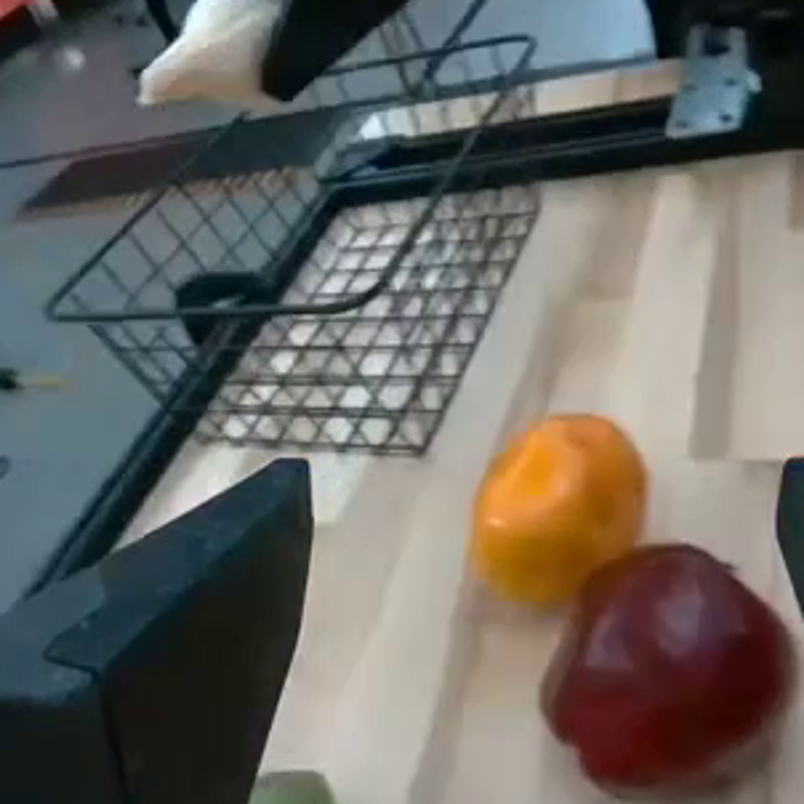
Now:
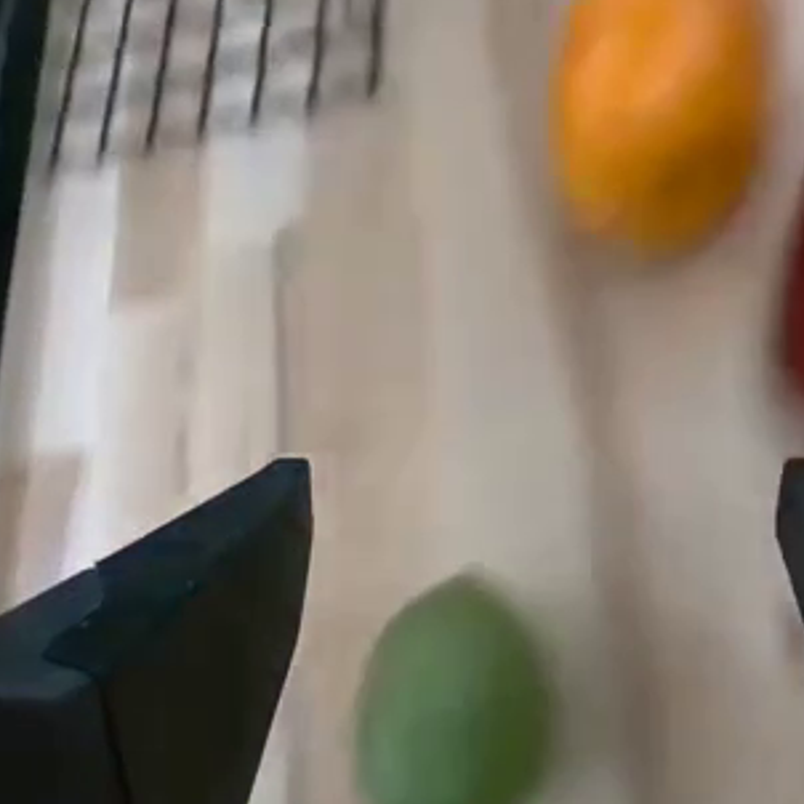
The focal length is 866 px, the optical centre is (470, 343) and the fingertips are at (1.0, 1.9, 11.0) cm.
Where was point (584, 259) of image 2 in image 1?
[482, 600]
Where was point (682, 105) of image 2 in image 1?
[548, 523]
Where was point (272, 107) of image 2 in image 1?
[358, 443]
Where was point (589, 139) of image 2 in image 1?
[485, 527]
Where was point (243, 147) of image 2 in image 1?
[330, 462]
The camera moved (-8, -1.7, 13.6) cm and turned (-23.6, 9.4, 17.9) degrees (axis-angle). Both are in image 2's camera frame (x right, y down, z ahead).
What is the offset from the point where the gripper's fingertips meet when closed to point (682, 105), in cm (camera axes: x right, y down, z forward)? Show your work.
Same point in image 1: (548, 523)
Lens distortion: small
Corrected for the turn = (548, 523) rotated by (23.6, -9.4, -17.9) degrees = (401, 156)
Shift in x = 401 - 682 = -281 px
Pixels from centre = 401 - 470 = -69 px
Depth = (focal length × move right - pixels from centre × move ahead) / shift = (866 × (-8) - (-69) × 13.6) / (-281) = (-6928 - (-938.4)) / (-281) = -5989.6 / (-281) = 21.3 cm
Right of the camera = (x - centre x) × depth / focal length = (682 - 470) × 21.3 / 866 = 5.2 cm
Down from the camera = (y - centre y) × depth / focal length = (105 - 343) × 21.3 / 866 = -5.9 cm
Offset = (right, down, depth) - fingertips = (5.2, -5.9, 21.3) - (1.0, 1.9, 11.0) = (4.2, -7.8, 10.3) cm
Would the fingertips close on that exact spot? no
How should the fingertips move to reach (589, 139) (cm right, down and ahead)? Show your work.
Same point in image 1: (485, 527)
Lens distortion: small
Corrected for the turn = (485, 527) rotated by (23.6, -9.4, -17.9) degrees = (342, 179)
Shift in x = 342 - 589 = -247 px
Pixels from centre = 342 - 470 = -128 px
Depth = (focal length × move right - pixels from centre × move ahead) / shift = (866 × (-8) - (-128) × 13.6) / (-247) = (-6928 - (-1740.8)) / (-247) = -5187.2 / (-247) = 21.0 cm
Right of the camera = (x - centre x) × depth / focal length = (589 - 470) × 21.0 / 866 = 2.9 cm
Down from the camera = (y - centre y) × depth / focal length = (139 - 343) × 21.0 / 866 = -4.9 cm
Offset = (right, down, depth) - fingertips = (2.9, -4.9, 21.0) - (1.0, 1.9, 11.0) = (1.9, -6.8, 10.0) cm
Would the fingertips close on that exact spot? no
